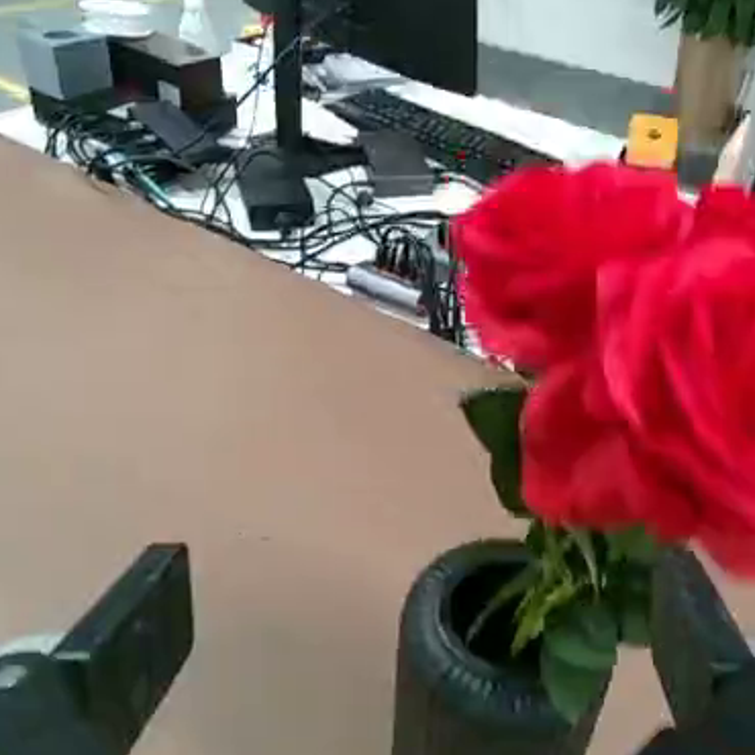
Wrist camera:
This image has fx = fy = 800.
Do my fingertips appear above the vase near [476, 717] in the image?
Yes.

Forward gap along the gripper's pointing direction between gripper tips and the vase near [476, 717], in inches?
5.3 inches in the pointing direction.

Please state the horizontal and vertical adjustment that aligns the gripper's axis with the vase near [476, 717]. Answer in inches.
Shift 0.4 inches to the right and 5.1 inches down.

